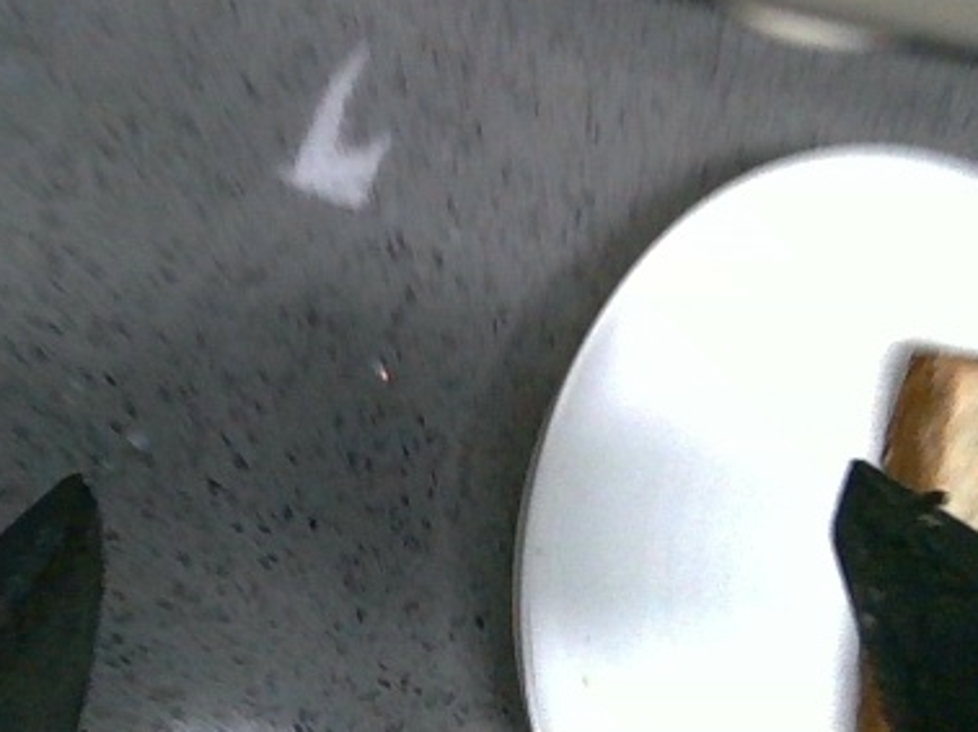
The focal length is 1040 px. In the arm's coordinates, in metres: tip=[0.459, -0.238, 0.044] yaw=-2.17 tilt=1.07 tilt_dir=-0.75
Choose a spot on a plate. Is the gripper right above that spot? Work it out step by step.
Plate: pixel (684, 632)
Where the gripper would land: (231, 705)
Offset right in the image ~ 0.092 m
Offset up in the image ~ 0.017 m
Image right, in the arm's axes = (cos(yaw), sin(yaw)) = (cos(-2.17), sin(-2.17)) = (-0.564, -0.826)
Image up, in the arm's axes = (-sin(yaw), cos(yaw)) = (0.826, -0.564)
Move = offset right * image right + offset up * image up = 0.092 * (-0.564, -0.826) + 0.017 * (0.826, -0.564) = (-0.038, -0.086) m
Target = tip + move = (0.459, -0.238) + (-0.038, -0.086) = (0.421, -0.324) m
Length of the move = sqrt((-0.038)**2 + (-0.086)**2) = 0.094 m
Lined up (within 0.02 m)? 0.094 >= 0.02, so no
